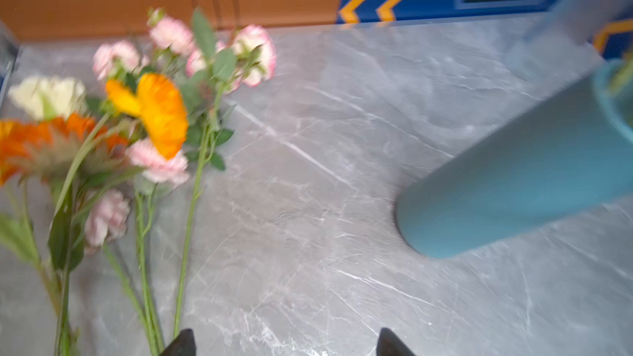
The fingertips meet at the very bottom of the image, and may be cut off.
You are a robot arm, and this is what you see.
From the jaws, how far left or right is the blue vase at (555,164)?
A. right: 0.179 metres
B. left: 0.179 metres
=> A
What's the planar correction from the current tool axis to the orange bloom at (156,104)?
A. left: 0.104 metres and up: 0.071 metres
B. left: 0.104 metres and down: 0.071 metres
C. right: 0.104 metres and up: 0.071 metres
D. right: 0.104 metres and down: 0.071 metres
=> A
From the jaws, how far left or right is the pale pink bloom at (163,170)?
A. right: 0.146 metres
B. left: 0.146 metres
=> B
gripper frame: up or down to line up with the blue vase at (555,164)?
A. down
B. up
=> B
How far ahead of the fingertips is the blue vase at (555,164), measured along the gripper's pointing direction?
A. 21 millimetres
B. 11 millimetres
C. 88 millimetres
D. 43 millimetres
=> C
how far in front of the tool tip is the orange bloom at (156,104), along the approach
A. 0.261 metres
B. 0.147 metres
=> B
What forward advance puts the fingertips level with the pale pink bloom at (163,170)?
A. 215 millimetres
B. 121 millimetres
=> A
